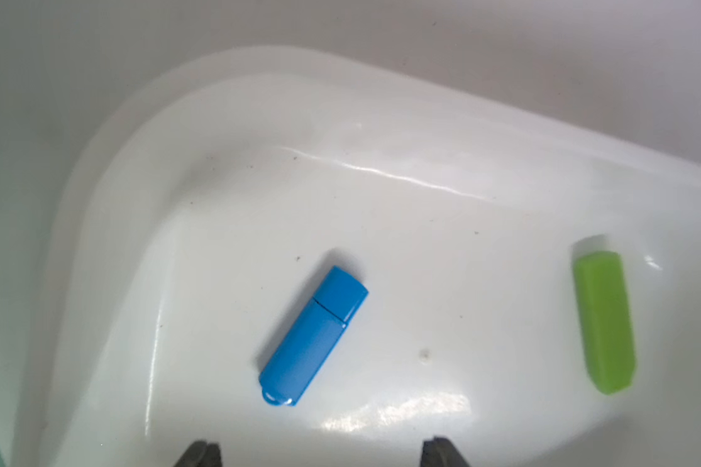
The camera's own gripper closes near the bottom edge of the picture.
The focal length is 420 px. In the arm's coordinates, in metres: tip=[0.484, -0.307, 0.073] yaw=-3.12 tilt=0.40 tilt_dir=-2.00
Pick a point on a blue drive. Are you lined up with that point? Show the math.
Blue drive: pixel (316, 330)
Where the gripper would land: (297, 345)
Error right in the image ≈ 0.007 m
Error up in the image ≈ 0.005 m
Image right, in the arm's axes = (cos(yaw), sin(yaw)) = (cos(-3.12), sin(-3.12)) = (-1.000, -0.022)
Image up, in the arm's axes = (-sin(yaw), cos(yaw)) = (0.022, -1.000)
Move = error right · image right + error up · image up = 0.007 · (-1.000, -0.022) + 0.005 · (0.022, -1.000) = (-0.007, -0.005) m
Target = tip + move = (0.484, -0.307) + (-0.007, -0.005) = (0.477, -0.312) m
Length of the move = √((-0.007)² + (-0.005)²) = 0.009 m
Lined up (within 0.02 m)? 0.009 < 0.02, so yes
